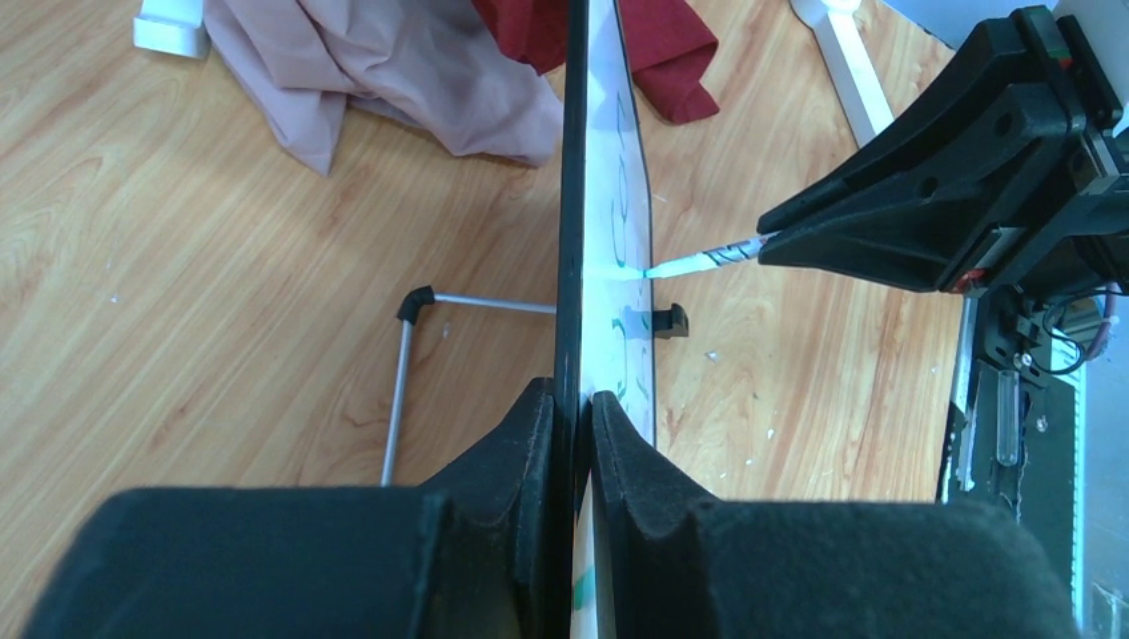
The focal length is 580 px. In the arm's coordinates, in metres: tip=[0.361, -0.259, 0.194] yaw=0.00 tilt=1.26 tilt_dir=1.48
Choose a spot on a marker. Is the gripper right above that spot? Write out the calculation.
Marker: at (742, 252)
Spot straight below the gripper: (485, 474)
Error right in the picture: about 0.106 m
Error up in the picture: about 0.101 m
Picture right, in the arm's axes = (cos(yaw), sin(yaw)) = (cos(0.00), sin(0.00)) = (1.000, 0.000)
Picture up, in the arm's axes = (-sin(yaw), cos(yaw)) = (0.000, 1.000)
Move = error right * picture right + error up * picture up = 0.106 * (1.000, 0.000) + 0.101 * (0.000, 1.000) = (0.106, 0.101) m
New position = tip + move = (0.361, -0.259) + (0.106, 0.101) = (0.467, -0.158) m
Distance to move = sqrt(0.106^2 + 0.101^2) = 0.146 m
Lined up (within 0.02 m)? 0.146 >= 0.02, so no
